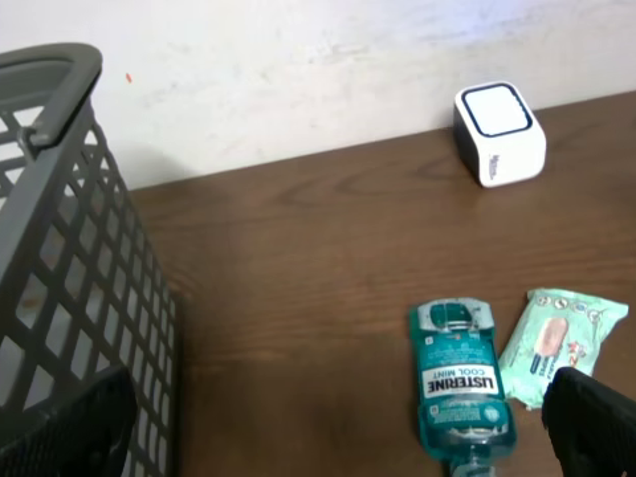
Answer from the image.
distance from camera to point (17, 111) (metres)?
About 0.358 m.

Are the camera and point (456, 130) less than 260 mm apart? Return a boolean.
False

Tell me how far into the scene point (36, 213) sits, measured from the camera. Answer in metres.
About 0.190 m.

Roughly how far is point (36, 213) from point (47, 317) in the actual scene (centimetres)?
About 5.4 cm.

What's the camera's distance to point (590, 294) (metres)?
About 0.411 m.

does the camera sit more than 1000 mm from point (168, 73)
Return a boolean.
False

